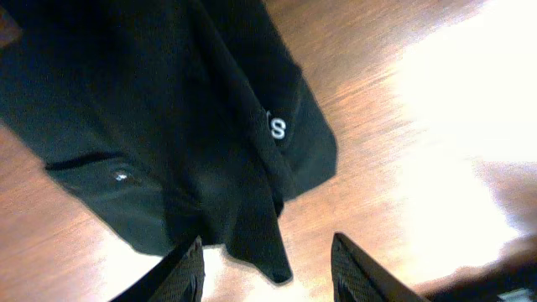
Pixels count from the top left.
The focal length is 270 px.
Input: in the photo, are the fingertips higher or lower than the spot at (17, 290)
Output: Higher.
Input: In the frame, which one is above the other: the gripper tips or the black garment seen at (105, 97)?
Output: The black garment seen at (105, 97).
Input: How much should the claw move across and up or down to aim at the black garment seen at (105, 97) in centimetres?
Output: 8.5 centimeters to the left and 3.5 centimeters up.
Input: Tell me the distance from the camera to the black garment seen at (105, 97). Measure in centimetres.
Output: 14.2 centimeters.
